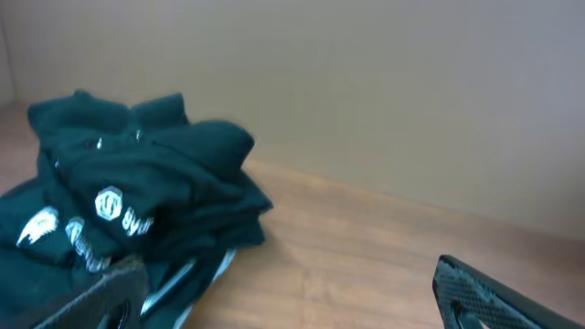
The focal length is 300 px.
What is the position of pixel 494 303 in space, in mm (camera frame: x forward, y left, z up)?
(68, -46, -32)

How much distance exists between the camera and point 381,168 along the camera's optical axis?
66.5cm

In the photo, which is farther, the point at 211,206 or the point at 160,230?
the point at 211,206

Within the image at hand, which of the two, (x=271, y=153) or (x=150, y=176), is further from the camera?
(x=271, y=153)

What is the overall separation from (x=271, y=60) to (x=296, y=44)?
56 mm

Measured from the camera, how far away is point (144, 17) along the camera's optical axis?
52.2cm

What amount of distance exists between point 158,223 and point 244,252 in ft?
0.636

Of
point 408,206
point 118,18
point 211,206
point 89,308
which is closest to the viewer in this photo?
point 89,308

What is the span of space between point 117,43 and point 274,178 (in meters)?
0.390

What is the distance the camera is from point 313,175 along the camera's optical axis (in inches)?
26.54

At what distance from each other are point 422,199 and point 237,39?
540mm

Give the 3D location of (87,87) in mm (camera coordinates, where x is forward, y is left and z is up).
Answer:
(586, 410, 155)

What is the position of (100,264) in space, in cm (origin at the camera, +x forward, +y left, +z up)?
(23.9, 15.7, -8.1)

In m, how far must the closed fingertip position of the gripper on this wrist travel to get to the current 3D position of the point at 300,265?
0.361

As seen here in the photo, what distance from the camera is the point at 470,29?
52.2cm

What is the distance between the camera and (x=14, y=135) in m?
0.507

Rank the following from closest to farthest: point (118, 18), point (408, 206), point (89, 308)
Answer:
point (89, 308)
point (118, 18)
point (408, 206)

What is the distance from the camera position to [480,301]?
7.3 centimetres

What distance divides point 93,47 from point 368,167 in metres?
0.598

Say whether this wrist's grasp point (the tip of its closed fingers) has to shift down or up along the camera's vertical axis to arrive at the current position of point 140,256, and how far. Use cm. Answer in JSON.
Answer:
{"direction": "down", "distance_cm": 4.4}

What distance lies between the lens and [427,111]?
0.597 m

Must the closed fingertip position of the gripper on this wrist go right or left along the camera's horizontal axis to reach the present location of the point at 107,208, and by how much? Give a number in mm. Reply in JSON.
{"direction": "left", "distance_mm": 149}

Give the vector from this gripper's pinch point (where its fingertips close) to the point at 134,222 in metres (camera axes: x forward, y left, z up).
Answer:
(0.135, 0.123, -0.011)

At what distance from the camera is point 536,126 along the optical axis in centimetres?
60.8

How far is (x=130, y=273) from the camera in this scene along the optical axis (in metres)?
0.085

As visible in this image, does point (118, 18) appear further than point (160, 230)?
Yes

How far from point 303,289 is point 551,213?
27.46 inches
